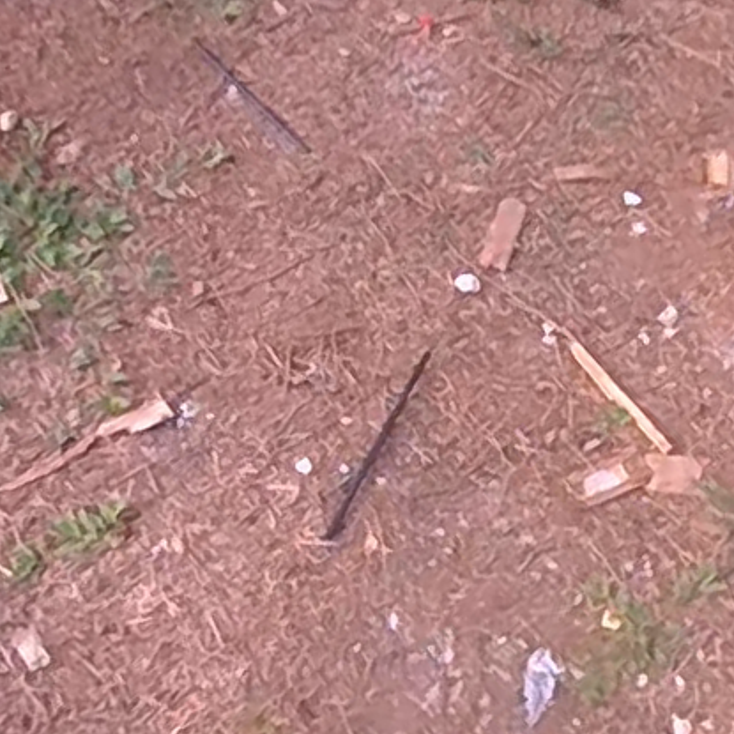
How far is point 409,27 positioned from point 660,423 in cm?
50.7

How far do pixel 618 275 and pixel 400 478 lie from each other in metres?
0.290

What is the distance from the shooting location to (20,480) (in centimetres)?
78.5

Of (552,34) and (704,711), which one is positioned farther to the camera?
(552,34)

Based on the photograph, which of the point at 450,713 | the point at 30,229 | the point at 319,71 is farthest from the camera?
the point at 319,71

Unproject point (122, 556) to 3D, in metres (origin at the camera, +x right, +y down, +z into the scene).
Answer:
(-0.182, 0.142, 0.748)

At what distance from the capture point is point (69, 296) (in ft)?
2.853

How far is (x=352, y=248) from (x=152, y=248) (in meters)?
0.178

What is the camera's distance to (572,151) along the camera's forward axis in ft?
3.239

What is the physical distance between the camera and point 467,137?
987 millimetres

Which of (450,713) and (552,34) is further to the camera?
(552,34)

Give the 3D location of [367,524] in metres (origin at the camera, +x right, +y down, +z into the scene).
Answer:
(0.000, 0.122, 0.771)

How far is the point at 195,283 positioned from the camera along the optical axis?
0.890m

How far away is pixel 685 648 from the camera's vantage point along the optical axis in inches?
28.88

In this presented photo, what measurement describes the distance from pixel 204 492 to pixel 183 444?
0.048m

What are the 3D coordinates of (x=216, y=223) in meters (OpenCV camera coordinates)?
(-0.137, -0.130, 0.922)

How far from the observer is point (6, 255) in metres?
0.879

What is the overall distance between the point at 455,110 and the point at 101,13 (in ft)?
1.218

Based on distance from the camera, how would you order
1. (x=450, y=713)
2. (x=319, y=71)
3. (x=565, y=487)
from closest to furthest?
(x=450, y=713)
(x=565, y=487)
(x=319, y=71)

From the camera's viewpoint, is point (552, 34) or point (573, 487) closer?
point (573, 487)

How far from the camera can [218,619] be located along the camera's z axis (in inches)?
28.61

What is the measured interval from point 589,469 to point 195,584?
326 millimetres

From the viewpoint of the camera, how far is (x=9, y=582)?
736 millimetres
